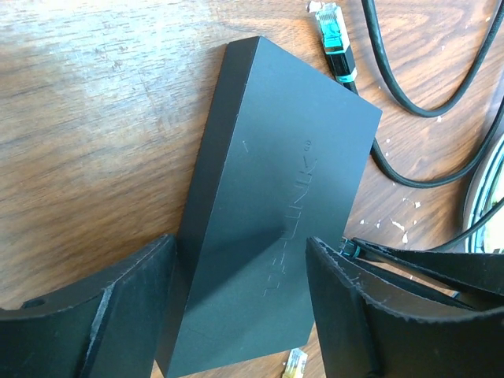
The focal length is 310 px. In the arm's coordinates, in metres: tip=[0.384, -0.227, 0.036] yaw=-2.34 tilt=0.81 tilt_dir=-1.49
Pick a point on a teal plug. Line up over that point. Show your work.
Teal plug: at (335, 35)
Where the gripper would land: (240, 242)
Error right in the picture: about 0.062 m
Error up in the picture: about 0.099 m
Picture right, in the arm's axes = (cos(yaw), sin(yaw)) = (cos(-2.34), sin(-2.34)) = (-0.696, -0.718)
Picture up, in the arm's axes = (-sin(yaw), cos(yaw)) = (0.718, -0.696)
Move = error right * picture right + error up * picture up = 0.062 * (-0.696, -0.718) + 0.099 * (0.718, -0.696) = (0.028, -0.113) m
Goal = tip + move = (0.384, -0.227) + (0.028, -0.113) = (0.412, -0.340) m
Distance to move = sqrt(0.028^2 + (-0.113)^2) = 0.116 m
Lined up to begin with (within 0.02 m)? 0.116 >= 0.02, so no
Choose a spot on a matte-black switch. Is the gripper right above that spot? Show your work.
Matte-black switch: at (276, 181)
Where the gripper would land: (240, 242)
Error right in the picture: about 0.019 m
Error up in the picture: about 0.028 m
Picture right, in the arm's axes = (cos(yaw), sin(yaw)) = (cos(-2.34), sin(-2.34)) = (-0.696, -0.718)
Picture up, in the arm's axes = (-sin(yaw), cos(yaw)) = (0.718, -0.696)
Move = error right * picture right + error up * picture up = 0.019 * (-0.696, -0.718) + 0.028 * (0.718, -0.696) = (0.007, -0.033) m
Goal = tip + move = (0.384, -0.227) + (0.007, -0.033) = (0.391, -0.260) m
Distance to move = sqrt(0.007^2 + (-0.033)^2) = 0.034 m
Lined up (within 0.02 m)? 0.034 >= 0.02, so no
